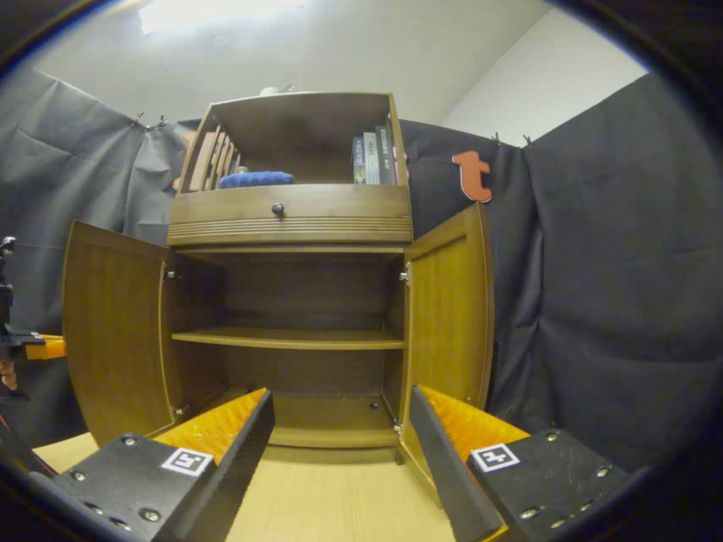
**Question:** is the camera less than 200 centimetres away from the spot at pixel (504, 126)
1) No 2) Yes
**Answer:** 2) Yes

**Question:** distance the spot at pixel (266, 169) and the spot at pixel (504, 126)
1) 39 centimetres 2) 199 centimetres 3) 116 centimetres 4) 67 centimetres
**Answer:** 3) 116 centimetres

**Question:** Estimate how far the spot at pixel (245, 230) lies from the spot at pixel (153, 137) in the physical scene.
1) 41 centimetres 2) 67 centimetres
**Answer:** 2) 67 centimetres

